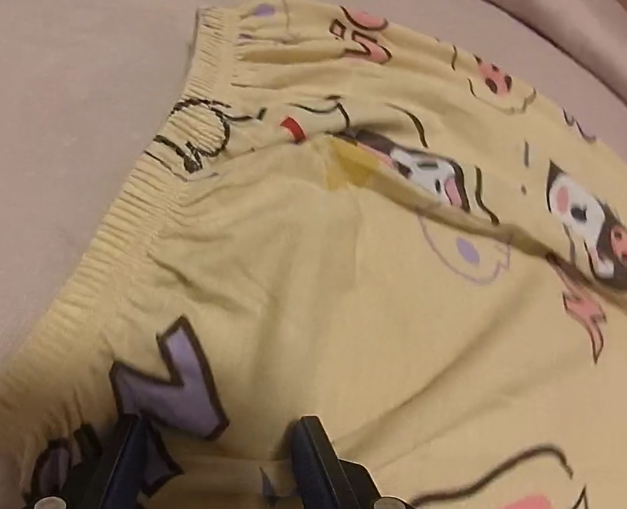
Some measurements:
extra depth of point 182,390 over point 112,463	30 millimeters
camera depth of point 357,2	319 millimeters
measured distance point 112,463 to point 382,106	198 millimeters
estimated depth of point 152,327	114 millimeters
closest between point 382,106 and point 322,354	Point 322,354
sensor-to-point 478,95 distance	273 millimeters
